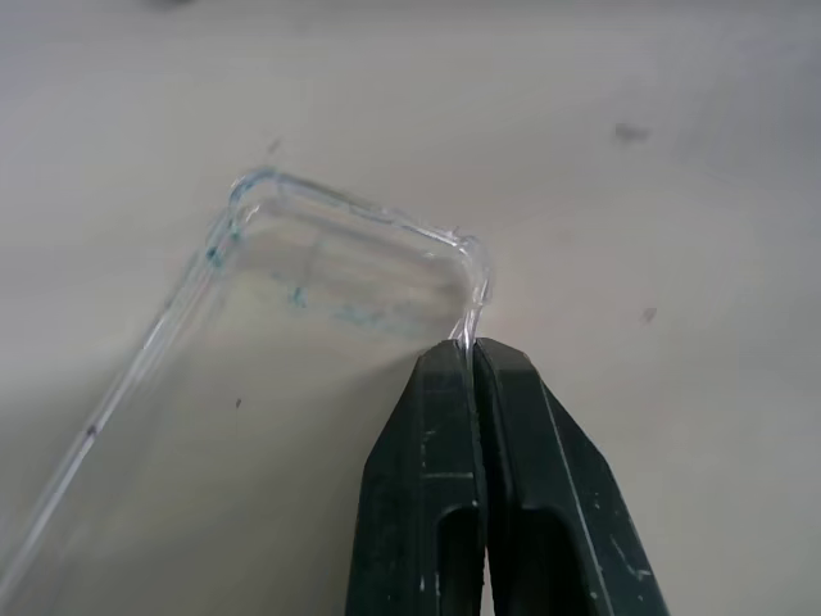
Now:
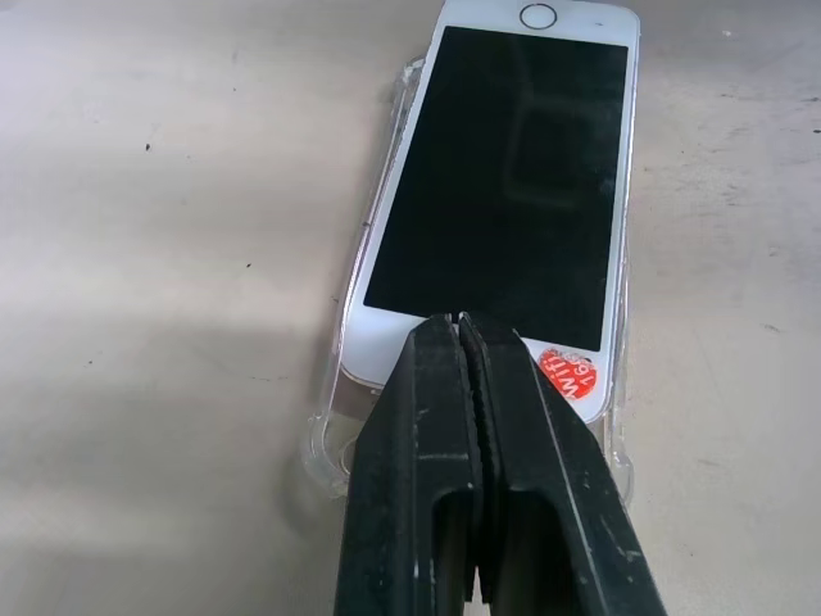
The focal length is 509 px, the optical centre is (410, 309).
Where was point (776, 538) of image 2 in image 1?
out of view
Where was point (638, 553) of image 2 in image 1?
on the gripper
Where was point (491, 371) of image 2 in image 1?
on the gripper
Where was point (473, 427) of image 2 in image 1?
on the gripper
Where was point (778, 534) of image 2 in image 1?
out of view
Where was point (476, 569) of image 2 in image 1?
on the gripper
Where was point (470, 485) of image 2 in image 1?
on the gripper
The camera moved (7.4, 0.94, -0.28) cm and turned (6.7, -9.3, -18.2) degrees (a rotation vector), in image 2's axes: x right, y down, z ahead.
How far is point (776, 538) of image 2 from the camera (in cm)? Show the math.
In image 1: out of view, so can't triangulate
Estimated depth: about 8.9 cm
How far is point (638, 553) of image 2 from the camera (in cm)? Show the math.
In image 1: it moves with the camera, so can't triangulate
Estimated depth: about 5.2 cm
